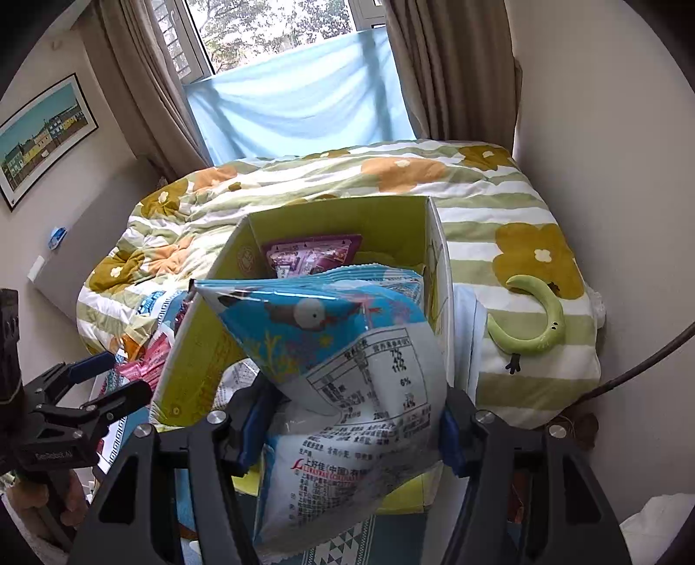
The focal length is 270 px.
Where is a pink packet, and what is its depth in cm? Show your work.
Location: (307, 256)
Endpoints: (268, 261), (357, 248)
Size in the image = √((357 - 268)² + (261 - 248)²) = 90 px
Real size ≈ 10.7 cm
Distance from the camera = focal length × real size / size in the image = 270 × 10.7 / 90 = 32.1 cm
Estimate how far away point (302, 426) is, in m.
0.08
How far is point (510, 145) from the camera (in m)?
0.91
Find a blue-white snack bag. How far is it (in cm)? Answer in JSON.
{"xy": [353, 353], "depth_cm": 7.8}
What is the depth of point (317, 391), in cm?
8.3
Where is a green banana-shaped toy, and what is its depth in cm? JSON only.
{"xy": [554, 334], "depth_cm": 37.4}
